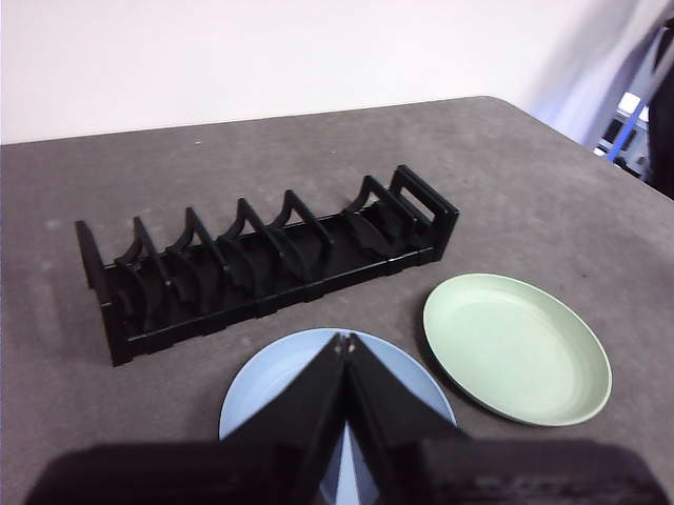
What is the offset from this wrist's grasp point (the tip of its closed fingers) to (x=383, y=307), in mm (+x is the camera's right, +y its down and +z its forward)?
(44, 35, 410)

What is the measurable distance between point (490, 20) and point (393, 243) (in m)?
0.672

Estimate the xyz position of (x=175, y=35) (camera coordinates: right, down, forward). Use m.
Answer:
(-0.244, -0.314, 0.691)

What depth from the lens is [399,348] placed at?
468 mm

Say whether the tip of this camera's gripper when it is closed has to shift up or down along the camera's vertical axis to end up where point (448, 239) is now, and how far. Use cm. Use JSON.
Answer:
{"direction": "up", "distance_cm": 4.5}

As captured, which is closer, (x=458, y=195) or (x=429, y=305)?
(x=429, y=305)

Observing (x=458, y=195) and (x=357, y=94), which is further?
(x=357, y=94)

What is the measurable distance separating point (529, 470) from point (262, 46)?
0.819 m

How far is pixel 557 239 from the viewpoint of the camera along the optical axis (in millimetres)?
712

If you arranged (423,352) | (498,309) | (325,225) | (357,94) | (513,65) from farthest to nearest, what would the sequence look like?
1. (513,65)
2. (357,94)
3. (325,225)
4. (498,309)
5. (423,352)

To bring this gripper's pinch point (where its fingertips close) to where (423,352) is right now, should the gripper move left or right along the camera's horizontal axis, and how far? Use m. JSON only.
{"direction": "right", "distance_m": 0.083}

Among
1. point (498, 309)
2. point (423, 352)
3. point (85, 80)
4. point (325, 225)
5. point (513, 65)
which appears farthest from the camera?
point (513, 65)

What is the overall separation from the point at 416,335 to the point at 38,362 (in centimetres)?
36.0

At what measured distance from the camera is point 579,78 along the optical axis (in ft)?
4.346

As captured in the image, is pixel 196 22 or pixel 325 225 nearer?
pixel 325 225

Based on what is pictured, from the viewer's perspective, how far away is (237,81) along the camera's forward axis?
78.8cm

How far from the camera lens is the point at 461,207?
0.736 metres

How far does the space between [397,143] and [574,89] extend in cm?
77.9

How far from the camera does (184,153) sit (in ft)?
2.349

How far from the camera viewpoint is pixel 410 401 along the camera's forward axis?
92 mm

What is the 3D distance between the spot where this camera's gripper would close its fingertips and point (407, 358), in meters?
0.344

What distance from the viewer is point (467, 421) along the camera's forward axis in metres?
0.448

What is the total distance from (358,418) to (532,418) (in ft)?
1.359

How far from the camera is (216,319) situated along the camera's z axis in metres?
0.469

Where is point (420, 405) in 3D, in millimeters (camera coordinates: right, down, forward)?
(14, 29, 90)

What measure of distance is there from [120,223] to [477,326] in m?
0.436

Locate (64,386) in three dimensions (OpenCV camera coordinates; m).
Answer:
(-0.237, 0.113, 0.406)
